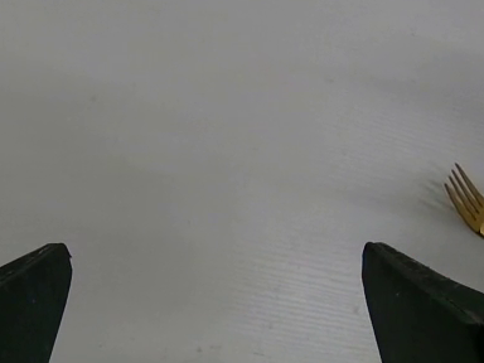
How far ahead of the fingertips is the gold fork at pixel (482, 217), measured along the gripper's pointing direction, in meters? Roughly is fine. 0.10 m
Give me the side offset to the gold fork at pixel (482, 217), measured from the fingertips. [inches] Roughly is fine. right: 6 in
